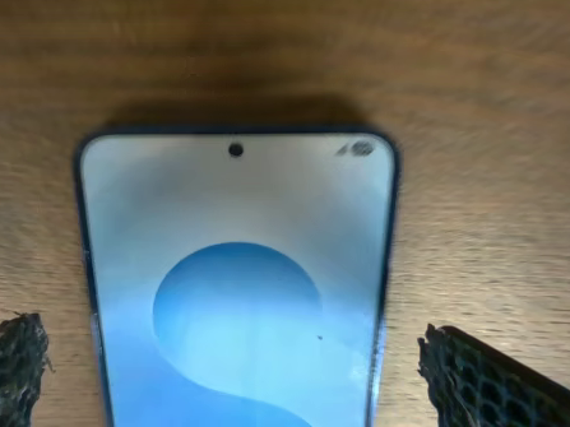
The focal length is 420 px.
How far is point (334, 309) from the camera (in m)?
0.107
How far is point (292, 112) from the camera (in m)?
0.101
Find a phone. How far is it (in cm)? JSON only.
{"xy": [236, 221], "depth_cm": 10.0}
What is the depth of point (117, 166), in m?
0.096
